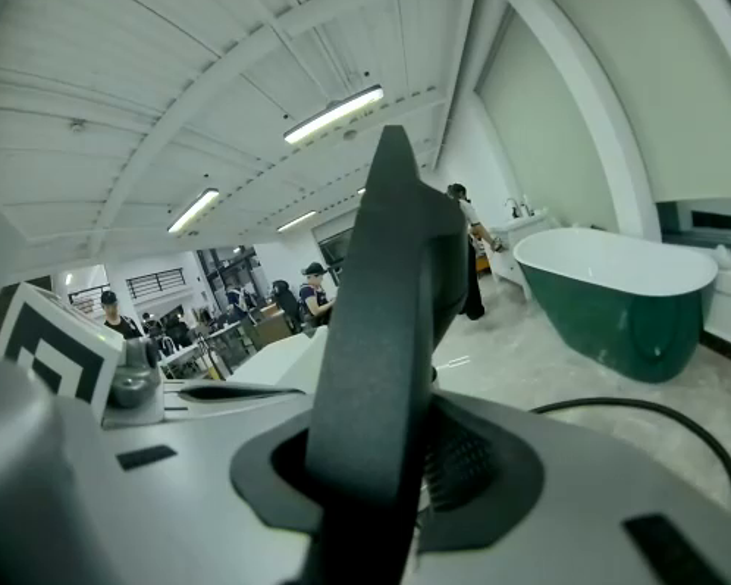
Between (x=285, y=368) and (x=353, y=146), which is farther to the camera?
(x=353, y=146)

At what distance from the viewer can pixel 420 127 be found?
333.7 cm

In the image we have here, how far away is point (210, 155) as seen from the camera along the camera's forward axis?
216.0 centimetres

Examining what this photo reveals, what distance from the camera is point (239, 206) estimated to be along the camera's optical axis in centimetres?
384.6

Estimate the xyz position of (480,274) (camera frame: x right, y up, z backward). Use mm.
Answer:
(1904, 289, -3349)

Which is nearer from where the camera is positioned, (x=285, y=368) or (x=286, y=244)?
(x=285, y=368)

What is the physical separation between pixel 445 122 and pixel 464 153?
2.153 ft

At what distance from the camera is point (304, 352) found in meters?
1.517

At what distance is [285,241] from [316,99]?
335.4cm

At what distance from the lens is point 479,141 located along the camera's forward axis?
2.362m

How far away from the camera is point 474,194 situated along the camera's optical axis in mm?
3377

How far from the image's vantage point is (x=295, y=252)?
4.940 meters

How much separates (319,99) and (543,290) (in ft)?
9.399

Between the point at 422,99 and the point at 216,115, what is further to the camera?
the point at 422,99

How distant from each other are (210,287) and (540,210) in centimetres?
674.1

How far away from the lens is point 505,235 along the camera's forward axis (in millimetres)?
1861

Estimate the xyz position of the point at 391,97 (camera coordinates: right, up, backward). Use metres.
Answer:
(0.278, 2.591, -2.317)
